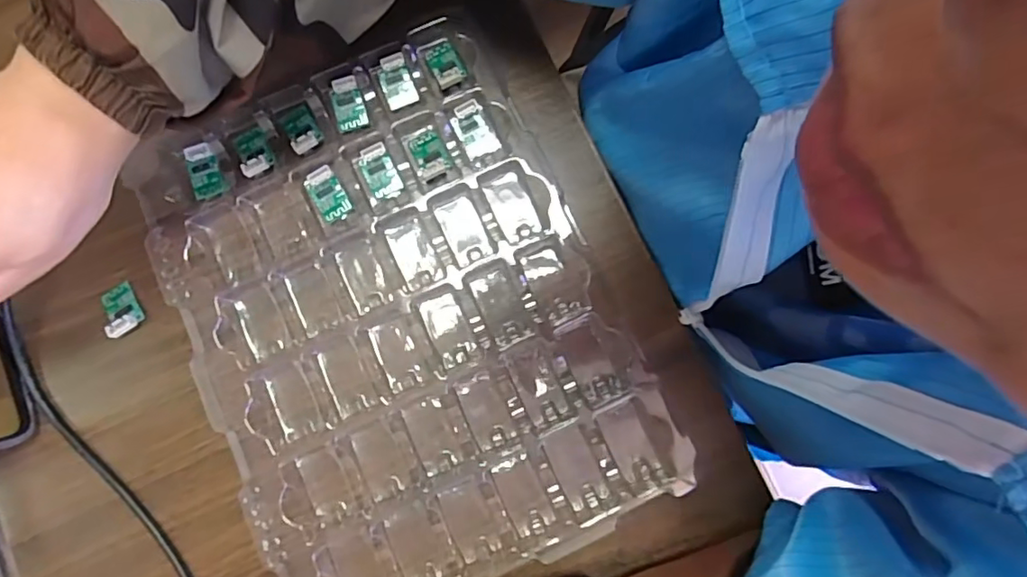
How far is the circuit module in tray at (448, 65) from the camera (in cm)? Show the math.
Endpoints: (433, 43), (457, 86)
Real size ≈ 2.8 cm
Apparent size = √((457 - 433)² + (86 - 43)²) = 49 px
Focal length ≈ 570 px
Depth = focal length × real size / apparent size = 570 × 2.8 / 49 = 32.6 cm
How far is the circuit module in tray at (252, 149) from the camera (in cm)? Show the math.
Endpoints: (244, 129), (261, 175)
Real size ≈ 2.8 cm
Apparent size = √((261 - 244)² + (175 - 129)²) = 49 px
Depth = focal length × real size / apparent size = 570 × 2.8 / 49 = 32.6 cm
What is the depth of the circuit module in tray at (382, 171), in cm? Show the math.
Endpoints: (367, 147), (391, 199)
Real size ≈ 3.2 cm
Apparent size = √((391 - 367)² + (199 - 147)²) = 57 px
Depth = focal length × real size / apparent size = 570 × 3.2 / 57 = 32.0 cm
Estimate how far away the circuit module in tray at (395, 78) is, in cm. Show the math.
Endpoints: (386, 56), (406, 107)
Real size ≈ 3.1 cm
Apparent size = √((406 - 386)² + (107 - 56)²) = 55 px
Depth = focal length × real size / apparent size = 570 × 3.1 / 55 = 32.1 cm
